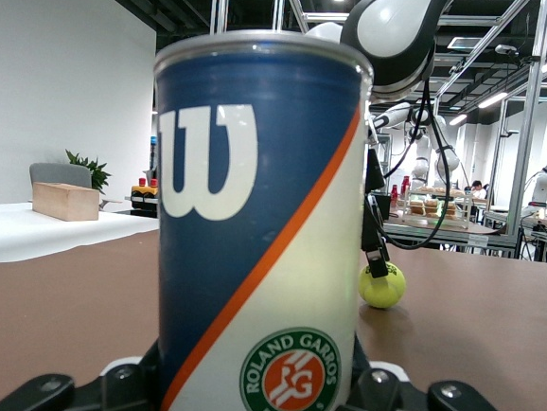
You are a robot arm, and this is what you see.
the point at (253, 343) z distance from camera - 9.6 cm.
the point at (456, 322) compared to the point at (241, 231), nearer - The point at (241, 231).
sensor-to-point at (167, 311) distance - 10.7 cm.
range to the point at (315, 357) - 10.1 cm.
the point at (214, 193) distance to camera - 9.5 cm.
